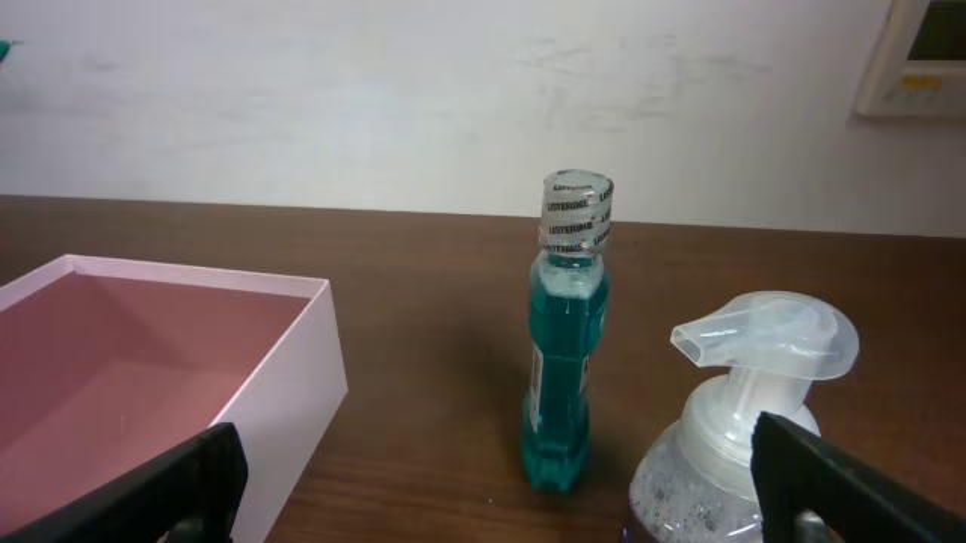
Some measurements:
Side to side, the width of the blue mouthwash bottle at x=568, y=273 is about 3.2 cm.
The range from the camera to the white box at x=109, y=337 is 36.1 cm.
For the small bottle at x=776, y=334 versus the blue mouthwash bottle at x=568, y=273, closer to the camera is the small bottle.
